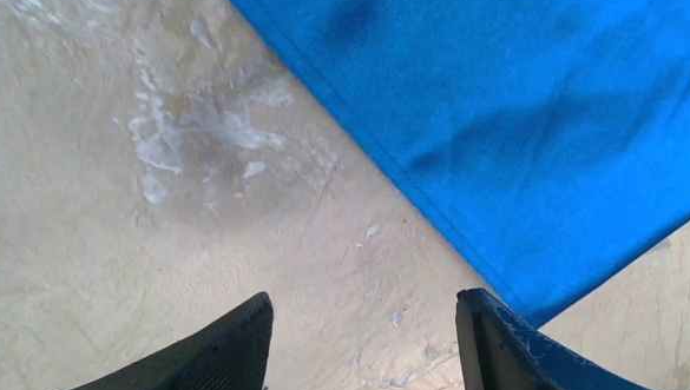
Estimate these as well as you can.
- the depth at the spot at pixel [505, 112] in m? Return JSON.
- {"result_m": 0.179}
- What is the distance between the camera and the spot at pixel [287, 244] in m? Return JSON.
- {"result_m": 0.195}
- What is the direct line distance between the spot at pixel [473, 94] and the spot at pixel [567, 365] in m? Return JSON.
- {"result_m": 0.109}
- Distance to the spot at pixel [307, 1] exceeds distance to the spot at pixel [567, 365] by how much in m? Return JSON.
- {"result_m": 0.062}
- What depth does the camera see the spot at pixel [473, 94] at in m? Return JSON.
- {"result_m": 0.175}
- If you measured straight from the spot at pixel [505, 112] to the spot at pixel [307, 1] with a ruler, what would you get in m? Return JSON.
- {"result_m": 0.079}
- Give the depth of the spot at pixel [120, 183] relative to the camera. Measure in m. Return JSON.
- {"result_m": 0.170}
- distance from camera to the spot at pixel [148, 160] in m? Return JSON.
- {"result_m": 0.168}
